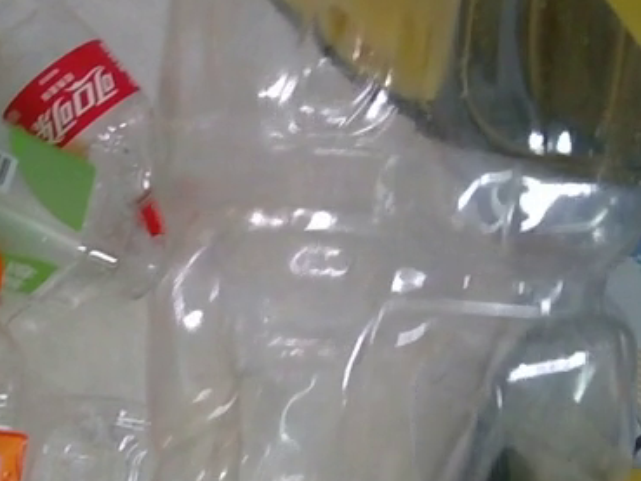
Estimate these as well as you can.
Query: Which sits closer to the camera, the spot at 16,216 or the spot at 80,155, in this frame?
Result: spot at 16,216
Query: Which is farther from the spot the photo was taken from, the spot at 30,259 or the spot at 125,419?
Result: spot at 125,419
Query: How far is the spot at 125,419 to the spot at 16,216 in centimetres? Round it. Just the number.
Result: 11
